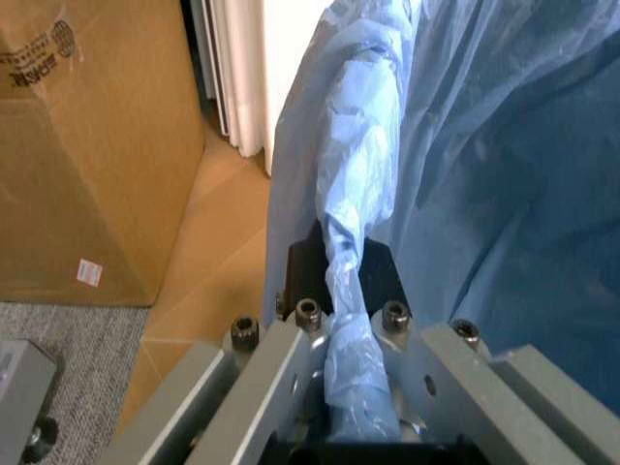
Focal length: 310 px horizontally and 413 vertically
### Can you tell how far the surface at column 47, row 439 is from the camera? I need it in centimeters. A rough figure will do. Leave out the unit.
41

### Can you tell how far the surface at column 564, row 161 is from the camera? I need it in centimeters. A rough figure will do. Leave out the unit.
19

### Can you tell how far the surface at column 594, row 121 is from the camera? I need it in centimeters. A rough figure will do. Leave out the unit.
17

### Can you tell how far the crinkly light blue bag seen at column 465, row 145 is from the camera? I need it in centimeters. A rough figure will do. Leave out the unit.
20

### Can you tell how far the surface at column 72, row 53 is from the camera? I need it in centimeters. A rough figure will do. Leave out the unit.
32

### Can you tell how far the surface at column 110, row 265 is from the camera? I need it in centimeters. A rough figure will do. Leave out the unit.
44

